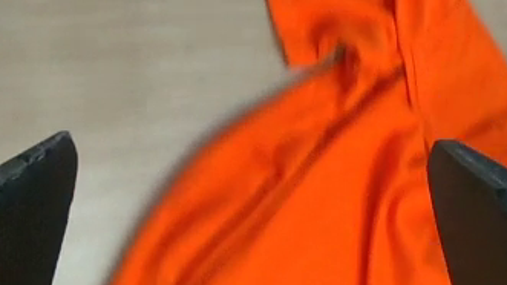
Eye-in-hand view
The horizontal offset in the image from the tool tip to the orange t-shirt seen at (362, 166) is 7 centimeters to the right.
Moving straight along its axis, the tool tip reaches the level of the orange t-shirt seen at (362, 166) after 15 centimeters.
